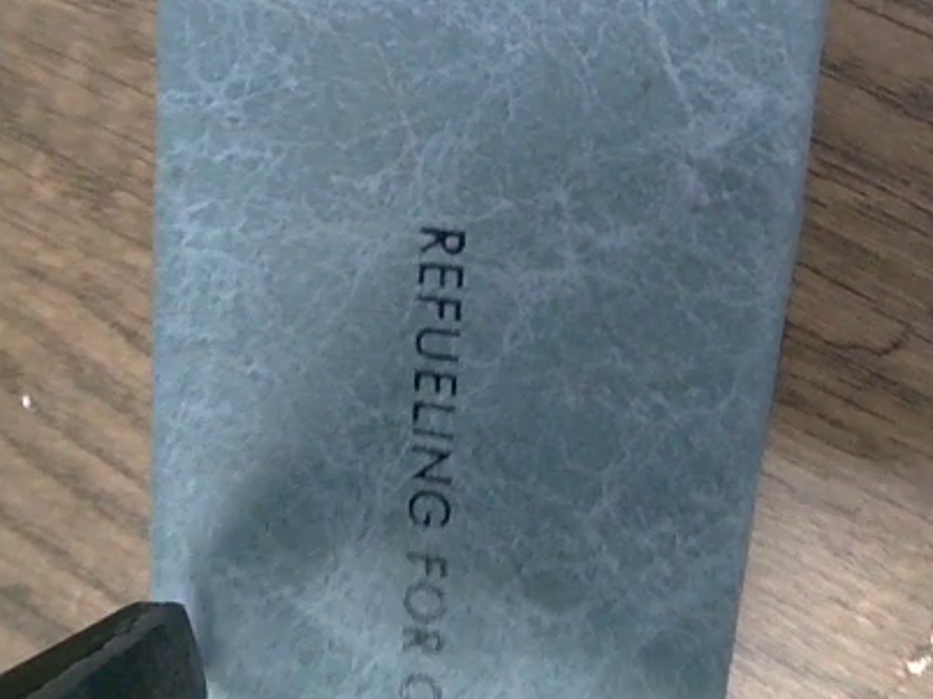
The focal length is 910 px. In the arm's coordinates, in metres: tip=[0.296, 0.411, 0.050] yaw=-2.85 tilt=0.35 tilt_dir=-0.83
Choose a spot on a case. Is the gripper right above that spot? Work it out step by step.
Case: at (482, 283)
Where the gripper would land: (607, 654)
Gap right in the image ≈ -0.011 m
Gap up in the image ≈ 0.040 m
Image right, in the arm's axes = (cos(yaw), sin(yaw)) = (cos(-2.85), sin(-2.85)) = (-0.958, -0.287)
Image up, in the arm's axes = (-sin(yaw), cos(yaw)) = (0.287, -0.958)
Move = gap right * image right + gap up * image up = -0.011 * (-0.958, -0.287) + 0.040 * (0.287, -0.958) = (0.022, -0.035) m
New position = tip + move = (0.296, 0.411) + (0.022, -0.035) = (0.318, 0.376) m
Distance to move = sqrt(0.022^2 + (-0.035)^2) = 0.041 m
Lined up (within 0.02 m)? 0.041 >= 0.02, so no
